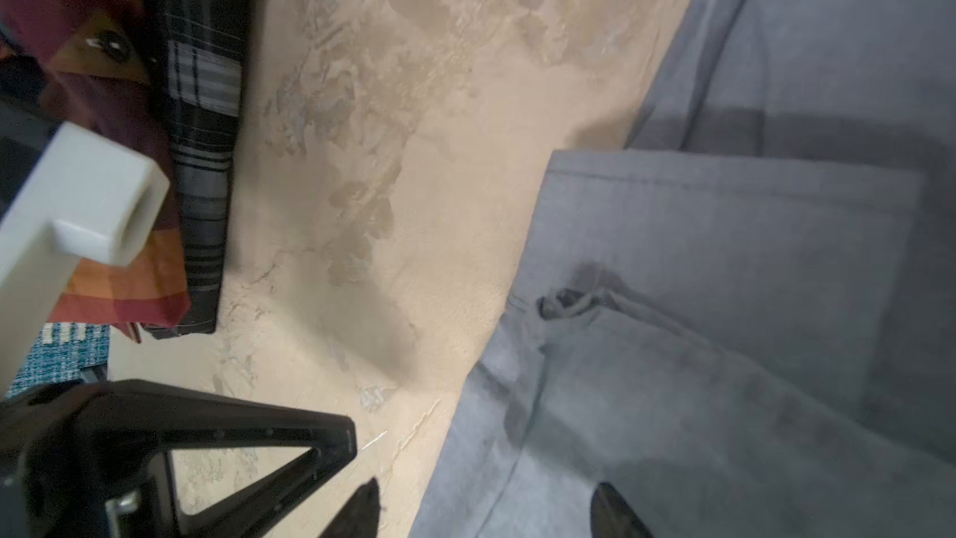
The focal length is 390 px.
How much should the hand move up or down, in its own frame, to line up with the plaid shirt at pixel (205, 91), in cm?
The up/down offset of the plaid shirt at pixel (205, 91) from the tool axis, in the end effector's frame, is 8.4 cm up.

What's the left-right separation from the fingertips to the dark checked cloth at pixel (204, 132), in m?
Roughly 0.161 m to the left for the dark checked cloth at pixel (204, 132).

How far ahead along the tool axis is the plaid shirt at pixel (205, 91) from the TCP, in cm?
That'd be 18.1 cm.

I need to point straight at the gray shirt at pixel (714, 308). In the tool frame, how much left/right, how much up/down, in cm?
Aligning the claw with the gray shirt at pixel (714, 308) in the gripper frame takes 5.6 cm to the right and 4.3 cm up.

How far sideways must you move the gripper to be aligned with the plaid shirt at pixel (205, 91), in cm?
From here, 15.5 cm to the left.

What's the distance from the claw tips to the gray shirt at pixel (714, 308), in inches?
2.9 in, roughly.

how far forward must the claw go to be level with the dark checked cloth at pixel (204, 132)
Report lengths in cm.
Something like 17.9 cm.

